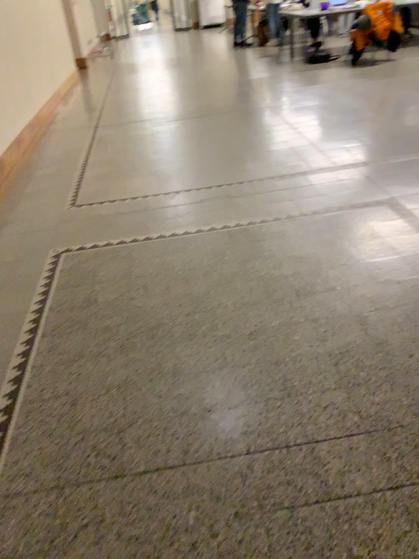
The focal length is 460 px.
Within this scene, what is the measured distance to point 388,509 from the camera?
1287 millimetres

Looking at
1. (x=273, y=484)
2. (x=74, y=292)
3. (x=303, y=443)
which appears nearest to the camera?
(x=273, y=484)

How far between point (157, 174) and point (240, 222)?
4.06ft

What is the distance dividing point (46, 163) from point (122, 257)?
2257 mm

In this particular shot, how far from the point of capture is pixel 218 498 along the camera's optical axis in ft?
4.49

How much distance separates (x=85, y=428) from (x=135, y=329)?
0.56 metres

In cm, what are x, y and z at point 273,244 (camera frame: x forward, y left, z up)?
(264, -37, 17)

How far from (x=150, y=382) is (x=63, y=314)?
2.29 ft

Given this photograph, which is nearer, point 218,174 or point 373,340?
point 373,340

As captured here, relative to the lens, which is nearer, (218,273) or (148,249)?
(218,273)

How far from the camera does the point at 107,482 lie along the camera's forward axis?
1446mm

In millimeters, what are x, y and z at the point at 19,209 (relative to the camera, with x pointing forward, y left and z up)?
(3518, 1440, 486)

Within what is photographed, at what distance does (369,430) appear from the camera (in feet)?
4.97

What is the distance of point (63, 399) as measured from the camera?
1.77 m

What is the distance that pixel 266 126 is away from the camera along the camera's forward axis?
477 centimetres

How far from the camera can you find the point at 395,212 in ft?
9.32

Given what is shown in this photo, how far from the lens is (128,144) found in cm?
470

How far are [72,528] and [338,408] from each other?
0.93 m

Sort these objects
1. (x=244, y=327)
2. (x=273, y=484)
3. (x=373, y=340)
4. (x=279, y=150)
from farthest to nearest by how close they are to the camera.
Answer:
(x=279, y=150)
(x=244, y=327)
(x=373, y=340)
(x=273, y=484)

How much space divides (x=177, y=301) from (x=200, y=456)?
90 cm

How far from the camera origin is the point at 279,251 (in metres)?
2.57

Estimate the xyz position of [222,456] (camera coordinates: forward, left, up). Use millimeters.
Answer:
(1487, -45, -589)

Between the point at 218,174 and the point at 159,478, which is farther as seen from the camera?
the point at 218,174
